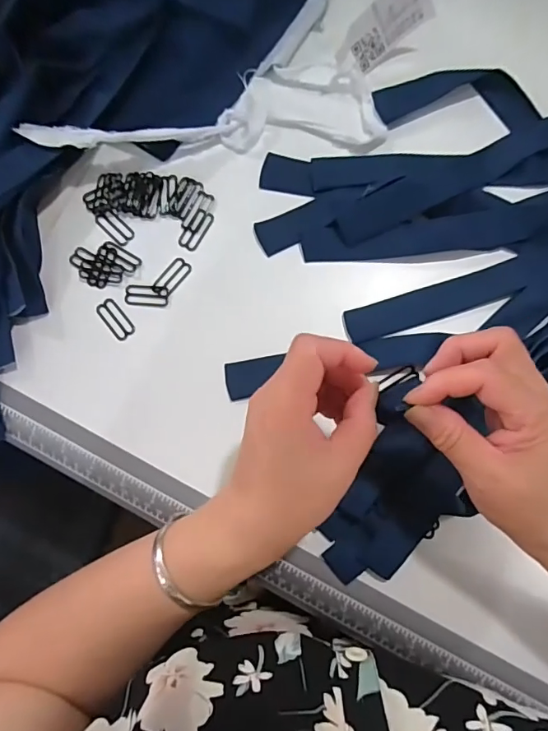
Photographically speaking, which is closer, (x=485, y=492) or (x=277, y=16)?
(x=485, y=492)

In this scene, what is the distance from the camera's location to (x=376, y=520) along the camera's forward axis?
12.48 inches

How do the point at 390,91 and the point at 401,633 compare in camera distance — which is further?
the point at 390,91

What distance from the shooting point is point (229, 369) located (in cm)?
34.8

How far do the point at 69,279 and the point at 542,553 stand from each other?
1.172 ft

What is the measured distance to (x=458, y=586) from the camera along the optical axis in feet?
1.04

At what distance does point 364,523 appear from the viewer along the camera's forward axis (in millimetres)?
318

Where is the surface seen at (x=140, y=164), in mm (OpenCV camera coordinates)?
(-103, -155, 379)

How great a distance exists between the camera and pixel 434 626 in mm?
313

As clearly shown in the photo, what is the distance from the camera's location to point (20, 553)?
608 mm

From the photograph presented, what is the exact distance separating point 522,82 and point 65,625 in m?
0.49

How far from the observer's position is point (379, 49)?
1.229 feet

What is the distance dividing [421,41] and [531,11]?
9.2 centimetres

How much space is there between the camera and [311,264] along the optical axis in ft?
1.19

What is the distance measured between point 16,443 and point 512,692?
1.281 ft

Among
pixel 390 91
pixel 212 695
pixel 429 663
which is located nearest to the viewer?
pixel 212 695

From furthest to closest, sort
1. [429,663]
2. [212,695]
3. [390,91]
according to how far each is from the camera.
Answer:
[390,91] → [429,663] → [212,695]

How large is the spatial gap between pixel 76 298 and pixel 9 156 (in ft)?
0.36

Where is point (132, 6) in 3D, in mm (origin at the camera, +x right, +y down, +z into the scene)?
(-104, -265, 369)

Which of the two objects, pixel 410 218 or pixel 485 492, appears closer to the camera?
pixel 485 492

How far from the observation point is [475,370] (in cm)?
23.9

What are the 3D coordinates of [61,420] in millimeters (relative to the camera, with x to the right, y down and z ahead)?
(-154, 40, 344)

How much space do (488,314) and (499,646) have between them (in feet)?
0.74
